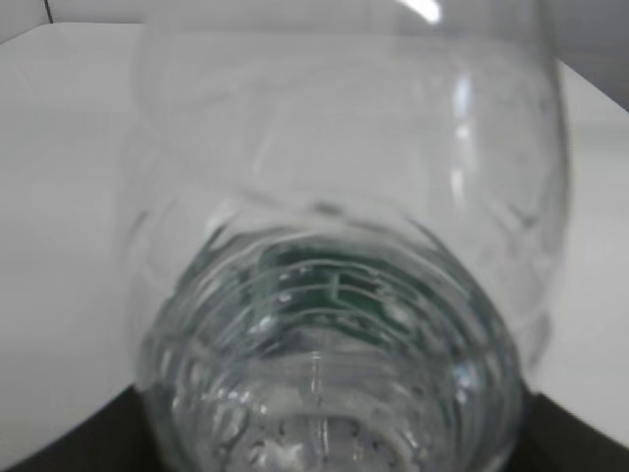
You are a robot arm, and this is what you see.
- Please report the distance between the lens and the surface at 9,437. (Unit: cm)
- The camera is 16.7 centimeters from the surface at 9,437.
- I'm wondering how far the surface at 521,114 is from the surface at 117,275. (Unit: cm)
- It comes to 30.7 centimeters.
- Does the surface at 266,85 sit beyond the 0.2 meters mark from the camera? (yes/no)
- yes
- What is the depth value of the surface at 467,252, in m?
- I'd say 0.254 meters.
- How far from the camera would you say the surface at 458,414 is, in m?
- About 0.103 meters.
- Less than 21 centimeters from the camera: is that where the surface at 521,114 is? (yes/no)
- no
